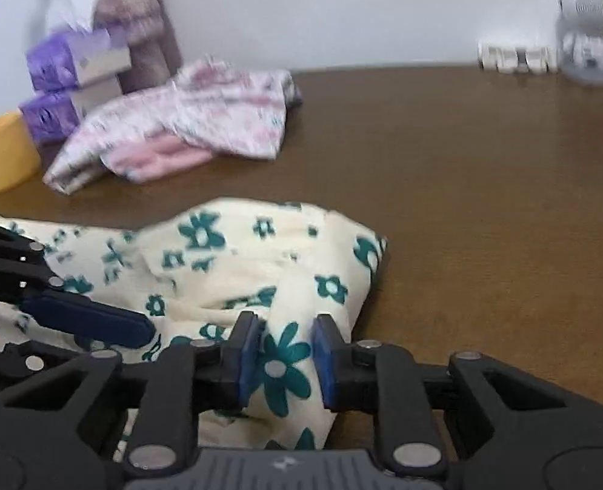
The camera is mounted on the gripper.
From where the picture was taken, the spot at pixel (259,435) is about 15.0 cm away.
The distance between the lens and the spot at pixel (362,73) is 56.8 cm.
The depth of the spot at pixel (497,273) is 23.2 cm.
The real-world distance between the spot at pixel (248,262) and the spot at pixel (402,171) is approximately 17.5 cm.
